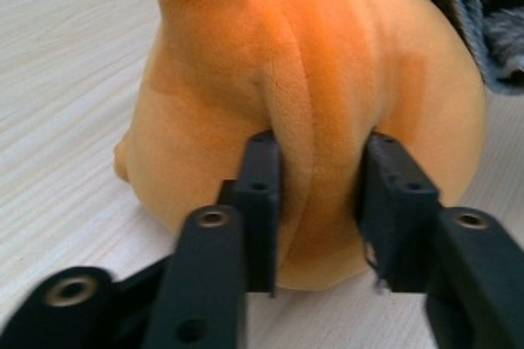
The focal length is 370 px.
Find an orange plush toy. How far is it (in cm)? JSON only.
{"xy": [312, 67], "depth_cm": 8.9}
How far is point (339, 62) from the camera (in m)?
0.09
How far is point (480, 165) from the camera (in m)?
0.21
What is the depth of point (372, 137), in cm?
9.7
